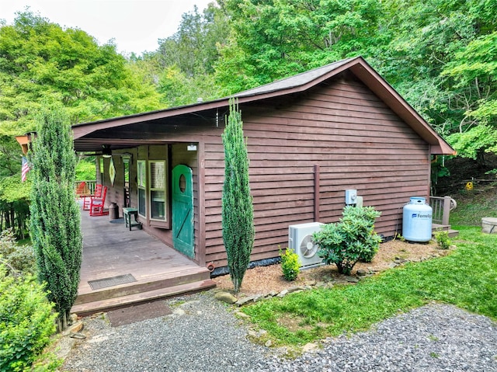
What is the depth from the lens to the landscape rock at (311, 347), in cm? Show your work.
Opposite edges: (302, 348), (318, 346)
Physical size parallel to the image plane ≈ 15.9 cm
Size in pixels = √((318 − 302)² + (348 − 346)²) = 16 px
Focal length ≈ 310 px
Distance = focal length × physical size / size in pixels = 310 × 15.9 / 16 = 308.1 cm
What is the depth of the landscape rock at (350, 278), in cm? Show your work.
Opposite edges: (342, 278), (358, 280)
Physical size parallel to the image plane ≈ 26.7 cm
Size in pixels = √((358 − 342)² + (280 − 278)²) = 16 px
Distance = focal length × physical size / size in pixels = 310 × 26.7 / 16 = 517.3 cm
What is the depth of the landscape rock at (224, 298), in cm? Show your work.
Opposite edges: (215, 293), (237, 300)
Physical size parallel to the image plane ≈ 31.2 cm
Size in pixels = √((237 − 215)² + (300 − 293)²) = 23 px
Distance = focal length × physical size / size in pixels = 310 × 31.2 / 23 = 420.5 cm
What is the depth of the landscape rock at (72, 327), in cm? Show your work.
Opposite edges: (62, 335), (83, 323)
Physical size parallel to the image plane ≈ 26.9 cm
Size in pixels = √((83 − 62)² + (335 − 323)²) = 24 px
Distance = focal length × physical size / size in pixels = 310 × 26.9 / 24 = 347.5 cm
